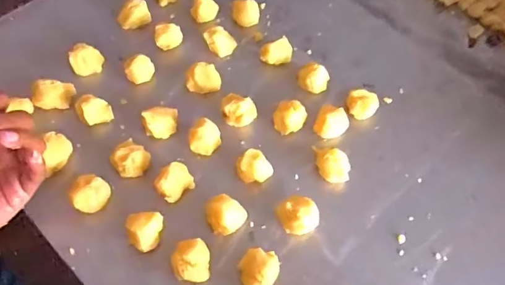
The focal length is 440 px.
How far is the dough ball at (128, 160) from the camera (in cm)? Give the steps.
Edges: (117, 146), (143, 173)
Real size: about 3.6 cm
Size in pixels = sqrt((143 - 117)^2 + (173 - 146)^2) = 37 px
Distance from the camera = focal length * real size / size in pixels = 440 * 3.6 / 37 = 42.8 cm
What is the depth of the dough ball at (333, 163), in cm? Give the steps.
Edges: (316, 165), (350, 165)
Real size: about 3.4 cm
Size in pixels = 350 - 316 = 34 px
Distance from the camera = focal length * real size / size in pixels = 440 * 3.4 / 34 = 44.0 cm
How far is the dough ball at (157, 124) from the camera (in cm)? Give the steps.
Edges: (140, 114), (178, 114)
Real size: about 3.7 cm
Size in pixels = 178 - 140 = 38 px
Distance from the camera = focal length * real size / size in pixels = 440 * 3.7 / 38 = 42.8 cm
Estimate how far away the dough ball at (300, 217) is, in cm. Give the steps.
Edges: (275, 213), (319, 213)
Real size: about 4.0 cm
Size in pixels = 319 - 275 = 44 px
Distance from the camera = focal length * real size / size in pixels = 440 * 4.0 / 44 = 40.0 cm
